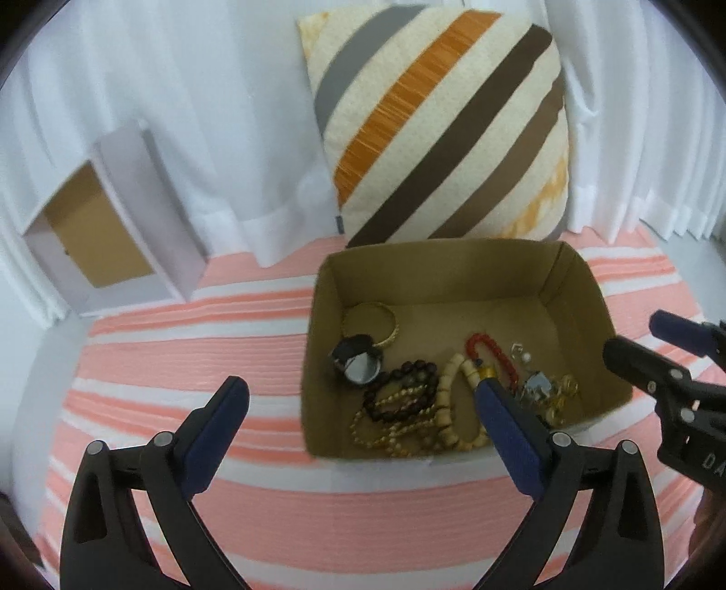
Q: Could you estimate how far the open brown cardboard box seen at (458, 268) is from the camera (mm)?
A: 292 millimeters
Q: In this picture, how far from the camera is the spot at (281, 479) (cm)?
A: 22.3 centimeters
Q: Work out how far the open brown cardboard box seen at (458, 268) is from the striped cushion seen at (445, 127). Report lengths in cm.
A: 17.0 centimeters
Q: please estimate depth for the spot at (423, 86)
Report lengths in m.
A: 0.250 meters
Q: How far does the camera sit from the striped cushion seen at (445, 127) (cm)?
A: 27.5 centimeters
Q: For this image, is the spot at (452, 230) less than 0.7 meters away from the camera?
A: yes
